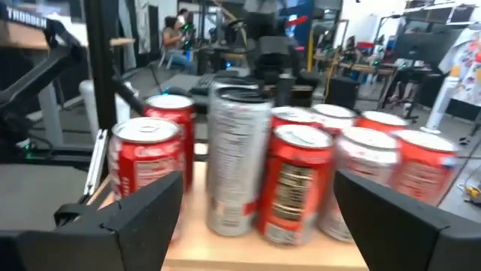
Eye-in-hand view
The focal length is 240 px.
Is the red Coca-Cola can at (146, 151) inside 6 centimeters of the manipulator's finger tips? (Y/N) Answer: N
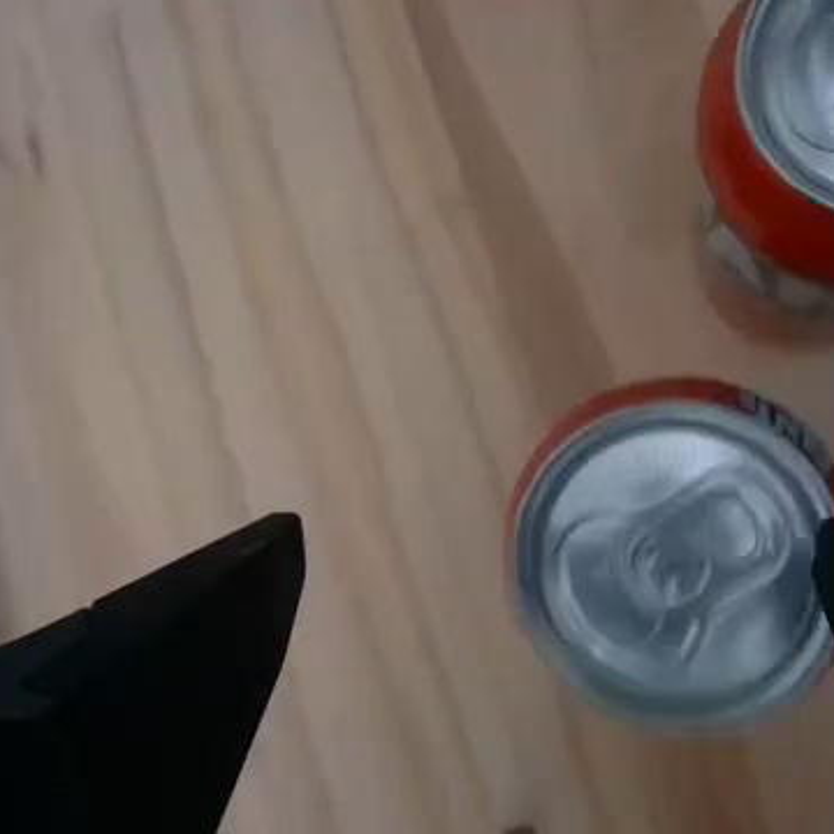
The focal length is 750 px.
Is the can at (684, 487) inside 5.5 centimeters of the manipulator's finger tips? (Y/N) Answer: Y
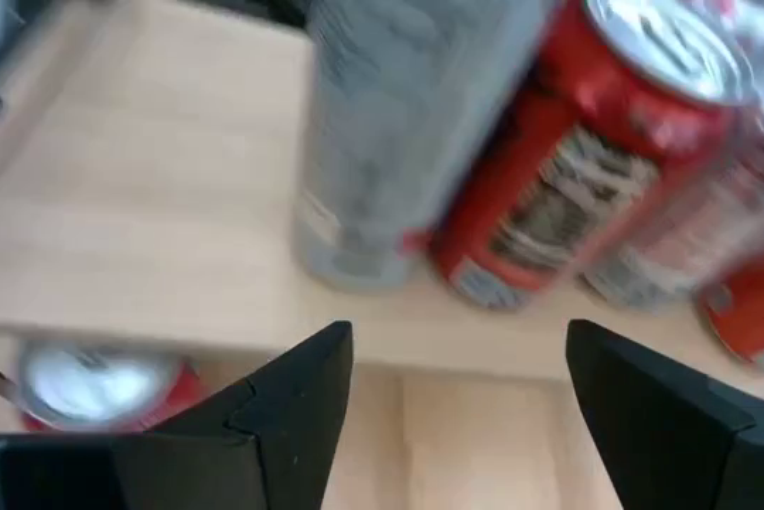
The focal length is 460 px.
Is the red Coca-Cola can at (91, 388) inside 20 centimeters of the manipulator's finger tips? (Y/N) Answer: Y
